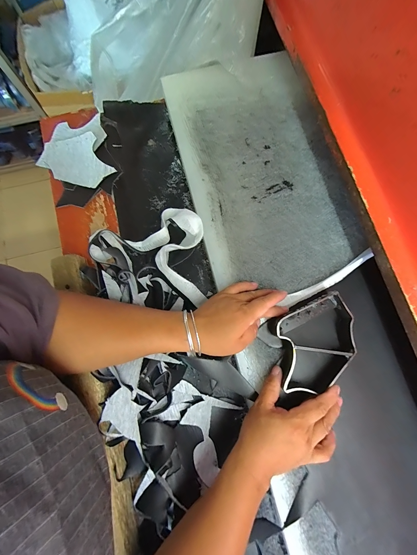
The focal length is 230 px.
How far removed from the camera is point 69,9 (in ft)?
2.953

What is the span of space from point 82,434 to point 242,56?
23.22 inches

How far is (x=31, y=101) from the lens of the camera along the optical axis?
3.308ft

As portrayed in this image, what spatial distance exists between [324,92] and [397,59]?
10.5 centimetres

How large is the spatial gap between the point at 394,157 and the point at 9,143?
5.300 feet

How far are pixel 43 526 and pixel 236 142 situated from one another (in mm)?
508

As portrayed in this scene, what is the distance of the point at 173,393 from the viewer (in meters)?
0.360

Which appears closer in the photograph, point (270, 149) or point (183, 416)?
point (183, 416)

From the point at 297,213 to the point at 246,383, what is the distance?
289mm

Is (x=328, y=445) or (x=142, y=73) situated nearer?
(x=328, y=445)

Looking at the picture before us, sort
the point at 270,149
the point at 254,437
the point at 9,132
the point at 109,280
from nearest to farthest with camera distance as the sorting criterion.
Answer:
the point at 254,437, the point at 109,280, the point at 270,149, the point at 9,132

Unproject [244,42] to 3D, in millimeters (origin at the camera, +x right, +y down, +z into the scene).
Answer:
(59, -387, 382)

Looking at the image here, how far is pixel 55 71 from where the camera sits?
0.973 meters

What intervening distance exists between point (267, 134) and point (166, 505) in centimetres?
60.3

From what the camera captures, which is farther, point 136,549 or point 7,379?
point 136,549

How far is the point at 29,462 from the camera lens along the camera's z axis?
0.159 metres

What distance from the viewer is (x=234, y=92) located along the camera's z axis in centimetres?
43.1

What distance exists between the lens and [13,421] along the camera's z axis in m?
0.165

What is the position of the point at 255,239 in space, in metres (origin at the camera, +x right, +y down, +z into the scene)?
(0.079, -0.063, 0.387)

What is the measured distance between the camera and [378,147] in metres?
0.300

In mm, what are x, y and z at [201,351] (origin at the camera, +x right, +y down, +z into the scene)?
(-9, 99, 312)

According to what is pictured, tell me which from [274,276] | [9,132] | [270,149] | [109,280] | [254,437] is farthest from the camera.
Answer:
[9,132]

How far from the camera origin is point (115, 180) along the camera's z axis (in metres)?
0.415
